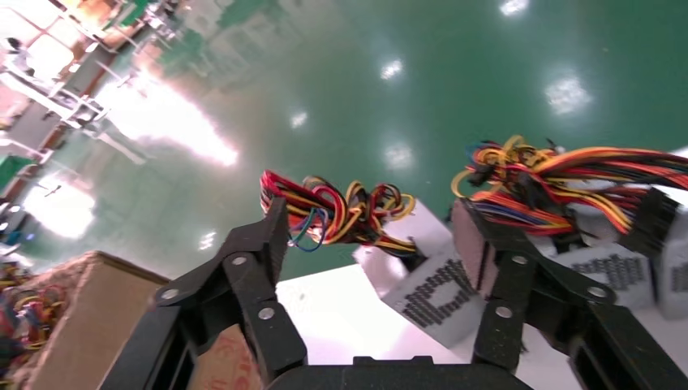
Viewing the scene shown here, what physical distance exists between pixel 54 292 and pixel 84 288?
0.12 metres

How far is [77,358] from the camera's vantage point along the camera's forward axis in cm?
31.4

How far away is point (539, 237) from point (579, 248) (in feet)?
0.09

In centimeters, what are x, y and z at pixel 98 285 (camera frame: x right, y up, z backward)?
(-24.9, -8.7, -35.1)

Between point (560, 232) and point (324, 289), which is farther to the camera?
point (324, 289)

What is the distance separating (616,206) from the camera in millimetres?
230

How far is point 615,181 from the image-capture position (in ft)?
0.75

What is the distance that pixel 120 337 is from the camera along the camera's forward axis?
1.139 feet

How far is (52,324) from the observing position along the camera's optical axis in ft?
1.18

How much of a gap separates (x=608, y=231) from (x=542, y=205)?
4.4cm

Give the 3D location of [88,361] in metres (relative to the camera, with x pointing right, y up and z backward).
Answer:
(-0.236, -0.148, -0.320)

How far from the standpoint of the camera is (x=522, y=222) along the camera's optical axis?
0.848ft

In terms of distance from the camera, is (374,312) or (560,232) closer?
(560,232)

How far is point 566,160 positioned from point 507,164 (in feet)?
0.13

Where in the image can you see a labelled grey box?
(426, 288)

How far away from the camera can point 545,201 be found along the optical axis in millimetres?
255

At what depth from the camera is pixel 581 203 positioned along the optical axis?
24.0 cm

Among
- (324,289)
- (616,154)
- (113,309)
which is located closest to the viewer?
(616,154)
